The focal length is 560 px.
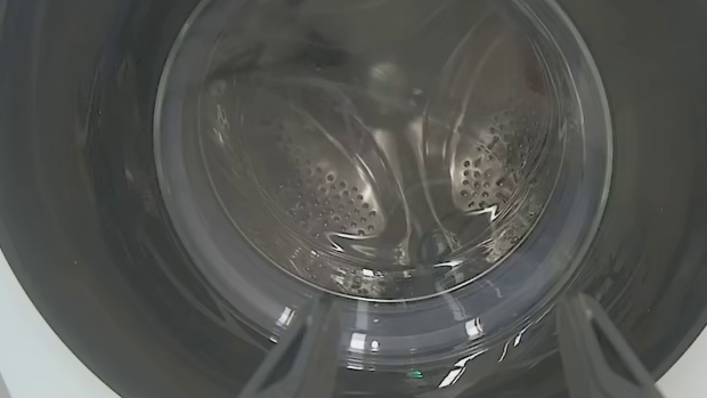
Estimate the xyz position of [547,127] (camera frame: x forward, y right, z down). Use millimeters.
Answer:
(387, 139, -53)

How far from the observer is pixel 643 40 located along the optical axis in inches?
12.89

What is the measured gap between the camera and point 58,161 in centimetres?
35.4

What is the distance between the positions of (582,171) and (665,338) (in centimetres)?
13.4

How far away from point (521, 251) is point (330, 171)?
0.531 feet

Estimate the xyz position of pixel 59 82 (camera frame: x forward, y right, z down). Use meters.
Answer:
(0.339, -0.159, -0.063)

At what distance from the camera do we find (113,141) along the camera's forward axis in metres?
0.373

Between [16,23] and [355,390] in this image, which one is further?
[355,390]

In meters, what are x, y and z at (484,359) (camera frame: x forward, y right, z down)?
(0.425, 0.103, 0.128)

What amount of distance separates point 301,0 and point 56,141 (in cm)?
16.5

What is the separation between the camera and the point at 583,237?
398mm

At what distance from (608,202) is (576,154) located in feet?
0.138

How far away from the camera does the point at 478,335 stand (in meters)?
0.434

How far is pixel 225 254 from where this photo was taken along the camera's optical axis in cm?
42.0

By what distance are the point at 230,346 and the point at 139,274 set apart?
8.4 cm

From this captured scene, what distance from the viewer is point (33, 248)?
0.364 metres

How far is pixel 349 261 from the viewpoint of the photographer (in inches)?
17.54

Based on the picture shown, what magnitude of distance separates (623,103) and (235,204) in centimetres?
27.7

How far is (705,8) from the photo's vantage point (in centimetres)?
29.7

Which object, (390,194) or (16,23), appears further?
(390,194)
